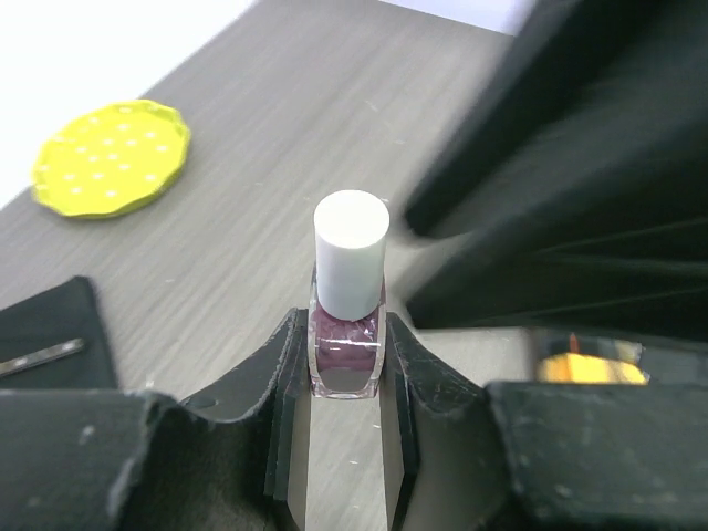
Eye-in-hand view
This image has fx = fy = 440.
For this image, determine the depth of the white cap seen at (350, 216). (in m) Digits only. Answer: 0.087
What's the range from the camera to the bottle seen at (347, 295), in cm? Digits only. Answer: 9.5
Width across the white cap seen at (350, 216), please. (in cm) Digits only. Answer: 1.4
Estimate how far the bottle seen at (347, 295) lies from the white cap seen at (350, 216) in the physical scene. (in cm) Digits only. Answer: 1.8
